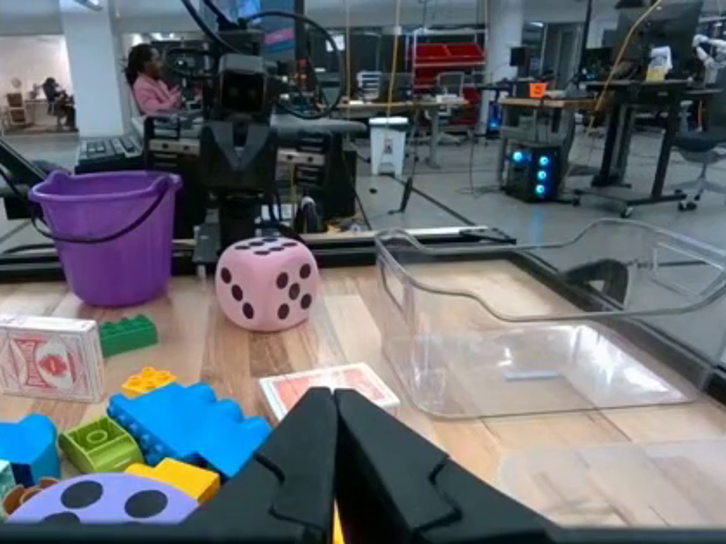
Q: Suppose a robot drags the yellow brick at (194, 479) a little to the right. Relative to the image, is that toward the centre or away from the centre?
A: Toward the centre.
Q: To centre the box at (47, 357) by extending the frame, which side should I extend, right or left?
A: Left.
Q: Scanning this image left to right, as in English, would you reach the box at (47, 357) after or before the centre?
A: Before.
Q: For 'the gripper does not have the purple die at (94, 499) on its ___ side' to be inaccurate in the camera view, which word goes in the blank, right or left?
A: Left.
Q: Suppose the lens faces south horizontally: is the yellow brick at (194, 479) more to the west or east of the image centre?
A: East.
Q: Shifting the gripper to the camera's right: is that moving closer to the purple die at (94, 499)?
A: No.
